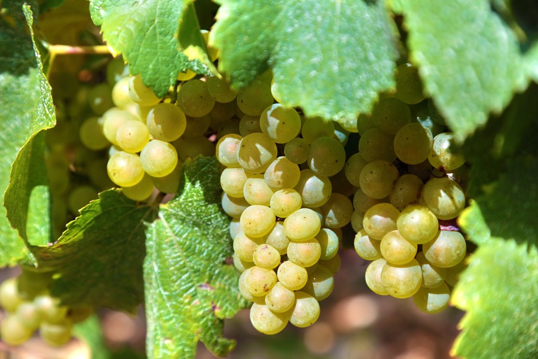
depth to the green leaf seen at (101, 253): 11.7 inches
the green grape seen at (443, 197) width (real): 0.6 inches
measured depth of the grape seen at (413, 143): 9.0 inches
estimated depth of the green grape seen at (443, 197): 8.9 inches
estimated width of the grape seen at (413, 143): 0.5 inches
